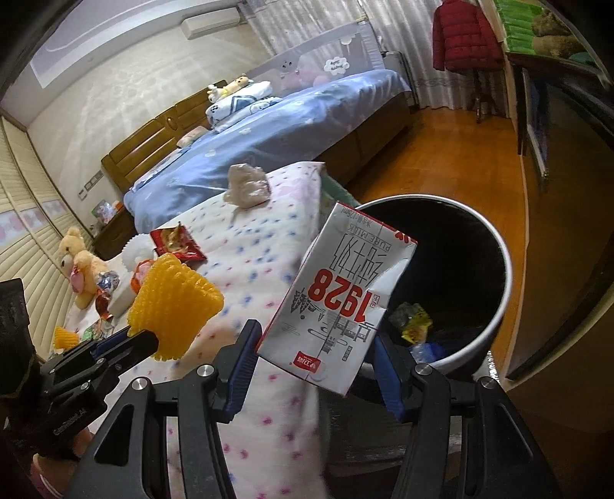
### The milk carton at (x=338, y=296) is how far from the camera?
about 9.1cm

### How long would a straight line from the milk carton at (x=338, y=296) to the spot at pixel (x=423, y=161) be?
about 134.7cm

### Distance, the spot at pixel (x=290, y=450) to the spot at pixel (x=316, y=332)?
about 9.7cm

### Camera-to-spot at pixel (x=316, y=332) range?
about 8.8cm

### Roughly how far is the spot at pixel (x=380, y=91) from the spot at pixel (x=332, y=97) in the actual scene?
about 41.9cm

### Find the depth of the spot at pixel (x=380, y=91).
about 105.9cm

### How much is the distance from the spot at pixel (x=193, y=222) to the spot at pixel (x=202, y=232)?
about 7.0cm

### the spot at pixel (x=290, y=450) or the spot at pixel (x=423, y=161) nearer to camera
the spot at pixel (x=290, y=450)

